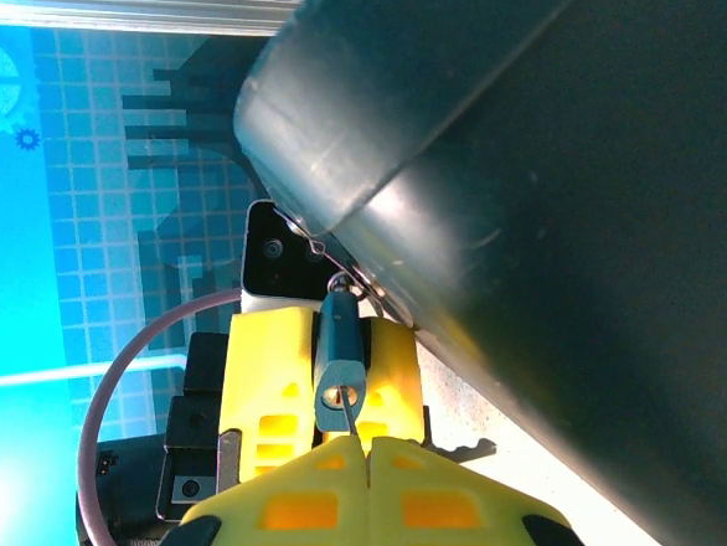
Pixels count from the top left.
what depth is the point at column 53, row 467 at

~67.2 cm

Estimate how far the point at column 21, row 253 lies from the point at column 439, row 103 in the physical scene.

~77.8 cm

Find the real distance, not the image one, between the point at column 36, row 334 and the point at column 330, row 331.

~71.5 cm

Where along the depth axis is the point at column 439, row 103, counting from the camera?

~4.6 cm

